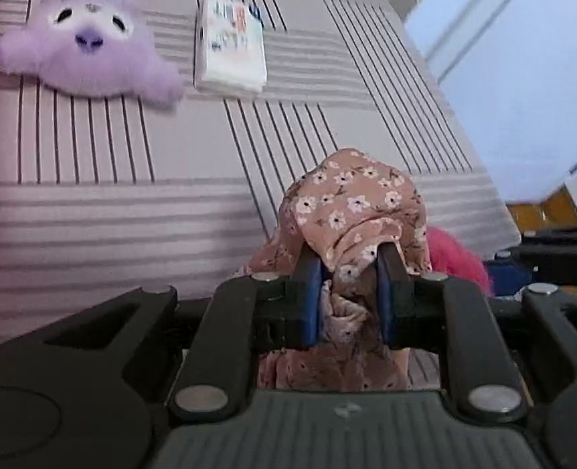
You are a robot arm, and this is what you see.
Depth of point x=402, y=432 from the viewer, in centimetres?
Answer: Depth: 5.6 cm.
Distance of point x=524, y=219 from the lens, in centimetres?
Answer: Looks like 144.4 cm.
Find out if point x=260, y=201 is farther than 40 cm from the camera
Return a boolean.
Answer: False
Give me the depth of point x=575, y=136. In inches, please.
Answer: 45.5 in from the camera.
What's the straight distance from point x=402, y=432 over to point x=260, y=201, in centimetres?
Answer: 22.8 cm or so.
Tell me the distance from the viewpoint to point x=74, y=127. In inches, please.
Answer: That's 9.7 in.
